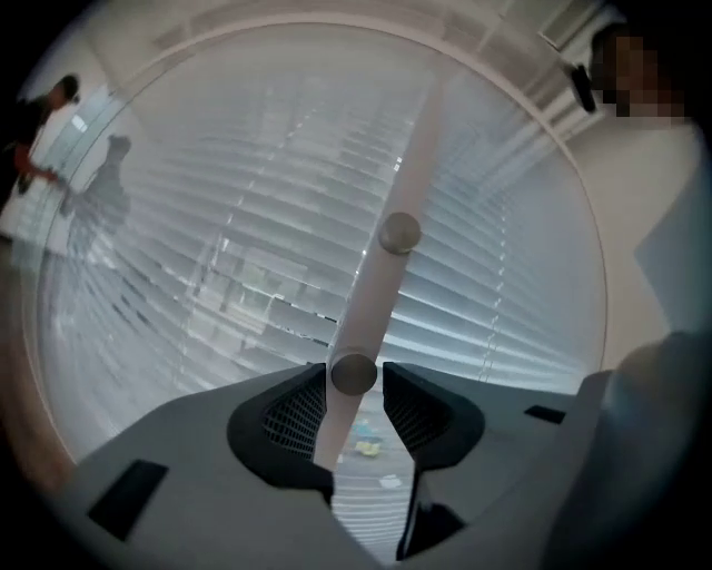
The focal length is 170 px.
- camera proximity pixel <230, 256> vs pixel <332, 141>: pixel <230, 256>
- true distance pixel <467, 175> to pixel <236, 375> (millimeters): 363
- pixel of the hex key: Not visible
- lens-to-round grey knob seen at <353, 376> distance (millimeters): 95
